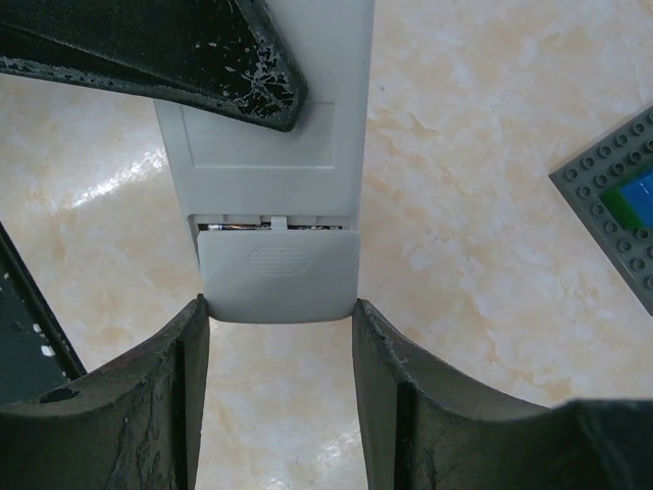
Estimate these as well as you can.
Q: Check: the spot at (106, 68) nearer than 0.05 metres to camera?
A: no
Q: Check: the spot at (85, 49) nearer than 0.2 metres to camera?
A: yes
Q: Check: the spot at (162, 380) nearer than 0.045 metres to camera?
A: no
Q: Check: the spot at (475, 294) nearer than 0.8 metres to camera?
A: yes
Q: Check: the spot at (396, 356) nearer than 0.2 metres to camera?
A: yes
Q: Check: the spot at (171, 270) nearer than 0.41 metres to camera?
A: yes
